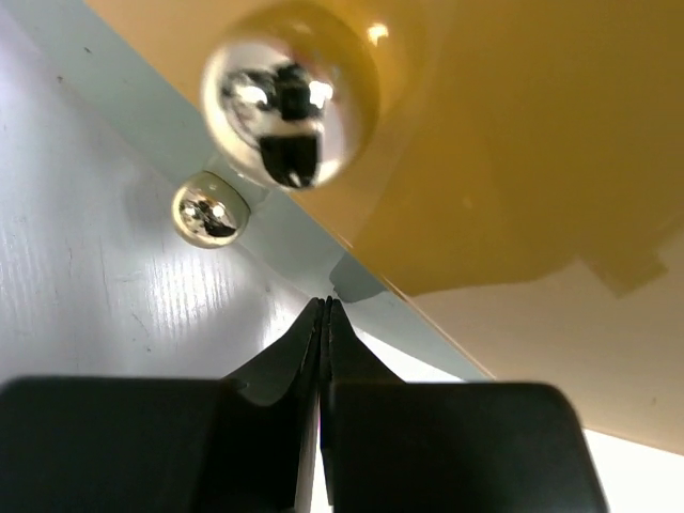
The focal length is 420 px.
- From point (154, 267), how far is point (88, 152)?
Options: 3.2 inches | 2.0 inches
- 2.0 inches
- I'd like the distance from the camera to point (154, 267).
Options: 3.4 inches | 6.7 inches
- 6.7 inches
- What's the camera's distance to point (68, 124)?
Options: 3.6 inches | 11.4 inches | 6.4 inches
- 6.4 inches
